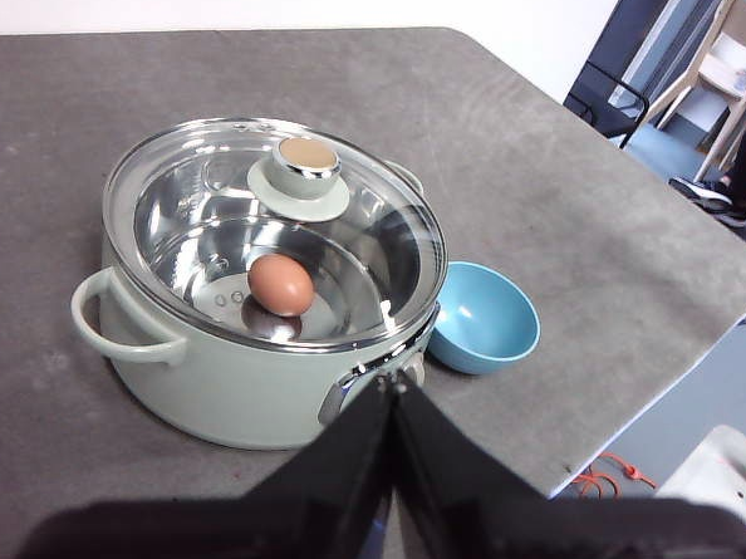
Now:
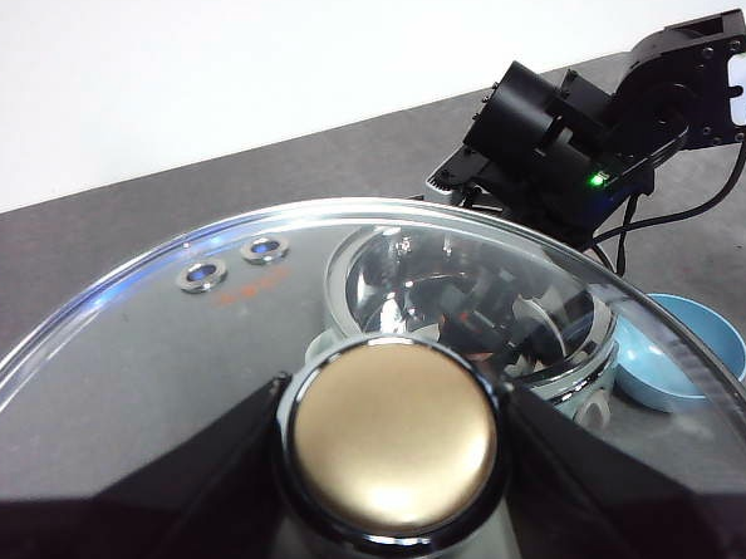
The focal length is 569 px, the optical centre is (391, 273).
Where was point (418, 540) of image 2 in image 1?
moved
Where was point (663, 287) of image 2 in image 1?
[469, 256]
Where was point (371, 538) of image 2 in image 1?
moved
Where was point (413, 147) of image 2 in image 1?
[226, 74]
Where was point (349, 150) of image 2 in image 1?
[147, 61]
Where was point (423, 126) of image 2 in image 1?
[240, 53]
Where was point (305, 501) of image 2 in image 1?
moved
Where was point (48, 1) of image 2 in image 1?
out of view
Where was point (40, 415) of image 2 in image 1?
out of view
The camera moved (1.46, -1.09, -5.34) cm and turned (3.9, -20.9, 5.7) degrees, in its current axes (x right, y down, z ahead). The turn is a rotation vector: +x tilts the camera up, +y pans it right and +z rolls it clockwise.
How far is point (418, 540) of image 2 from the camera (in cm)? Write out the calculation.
Match in image 1: it moved, so can't triangulate
Estimated depth ≈ 8.8 cm
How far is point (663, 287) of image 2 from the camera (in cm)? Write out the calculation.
Match in image 1: (469, 256)
Lens distortion: small
Corrected for the turn = (469, 256) rotated by (-3.9, 20.9, -5.7) degrees = (702, 275)
Disparity in x = 702 - 663 = 39 px
Pixels from centre = 702 - 391 = 311 px
Depth = (focal length × move right - pixels from centre × move ahead) / disparity = (569 × 1.46 - 311 × (-5.34)) / 39 = (830.74 - (-1660.74)) / 39 = 2491.48 / 39 = 63.9 cm
